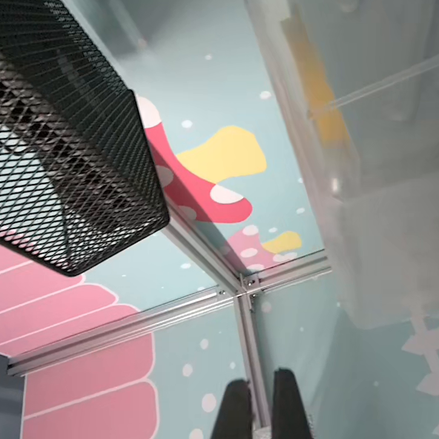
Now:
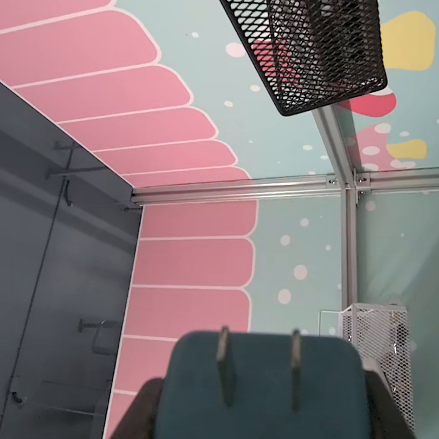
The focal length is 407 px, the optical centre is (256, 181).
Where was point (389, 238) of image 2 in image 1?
[289, 336]
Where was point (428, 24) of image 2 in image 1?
[246, 135]
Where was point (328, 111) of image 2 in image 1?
[183, 232]
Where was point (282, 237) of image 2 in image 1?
[184, 368]
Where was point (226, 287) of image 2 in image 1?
out of view
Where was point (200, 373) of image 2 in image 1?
moved
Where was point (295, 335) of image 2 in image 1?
moved
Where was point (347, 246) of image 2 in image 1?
[249, 358]
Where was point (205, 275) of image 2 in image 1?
out of view
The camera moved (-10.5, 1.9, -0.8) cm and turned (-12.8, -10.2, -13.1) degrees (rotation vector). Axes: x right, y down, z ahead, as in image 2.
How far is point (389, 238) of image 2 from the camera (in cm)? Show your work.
Match in image 1: (289, 336)
Lens distortion: small, but non-square pixels can throw off triangulation
Depth by eye: about 81.5 cm
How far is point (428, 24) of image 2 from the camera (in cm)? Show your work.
Match in image 1: (246, 135)
Lens distortion: small, but non-square pixels can throw off triangulation
Depth by eye: about 48.4 cm
